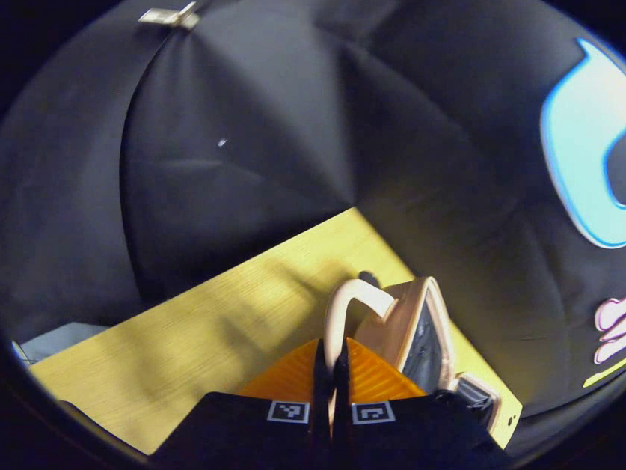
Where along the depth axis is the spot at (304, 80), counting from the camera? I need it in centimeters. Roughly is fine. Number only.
31

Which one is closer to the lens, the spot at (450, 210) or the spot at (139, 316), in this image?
spot at (139, 316)

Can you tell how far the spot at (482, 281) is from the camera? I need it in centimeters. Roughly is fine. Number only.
35

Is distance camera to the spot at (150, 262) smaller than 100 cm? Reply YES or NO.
YES

